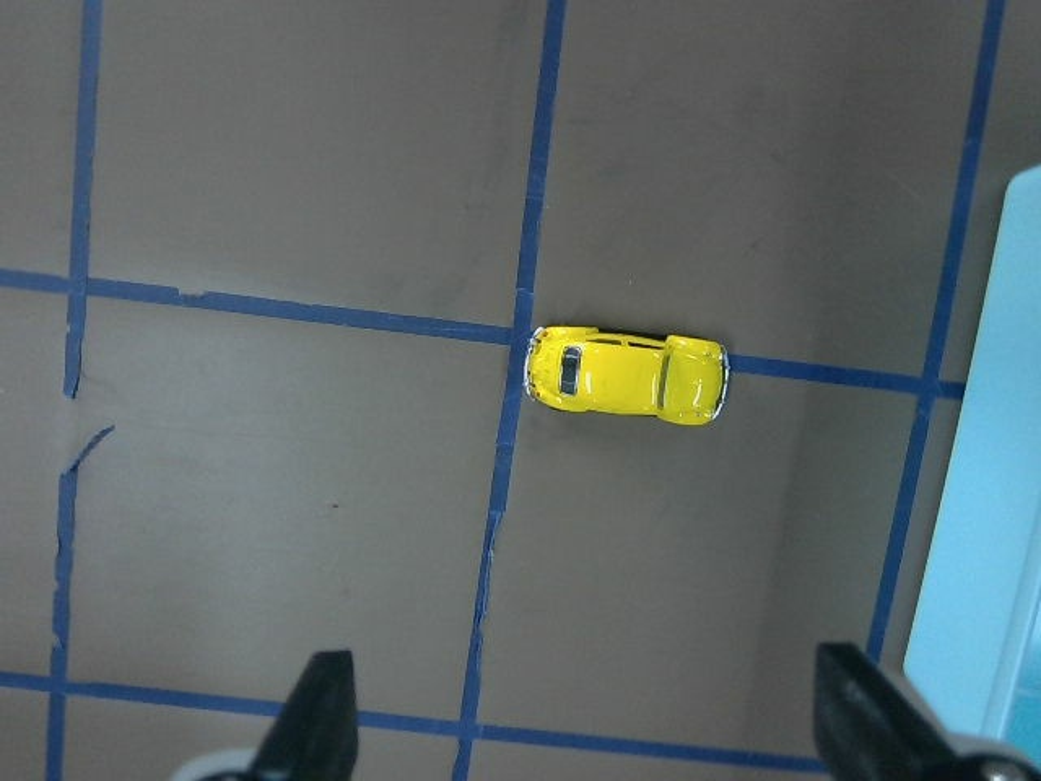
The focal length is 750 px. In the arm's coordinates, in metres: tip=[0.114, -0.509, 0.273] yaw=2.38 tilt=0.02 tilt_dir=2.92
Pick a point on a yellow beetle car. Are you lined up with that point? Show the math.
Yellow beetle car: pixel (579, 370)
Spot straight below the gripper: (536, 453)
Offset right in the image ≈ 0.022 m
Offset up in the image ≈ 0.050 m
Image right, in the arm's axes = (cos(yaw), sin(yaw)) = (cos(2.38), sin(2.38)) = (-0.724, 0.690)
Image up, in the arm's axes = (-sin(yaw), cos(yaw)) = (-0.690, -0.724)
Move = offset right × image right + offset up × image up = 0.022 × (-0.724, 0.690) + 0.050 × (-0.690, -0.724) = (-0.050, -0.021) m
Goal = tip + move = (0.114, -0.509) + (-0.050, -0.021) = (0.064, -0.530) m
Length of the move = √((-0.050)² + (-0.021)²) = 0.054 m
Lined up (within 0.02 m)? 0.054 ≥ 0.02, so no
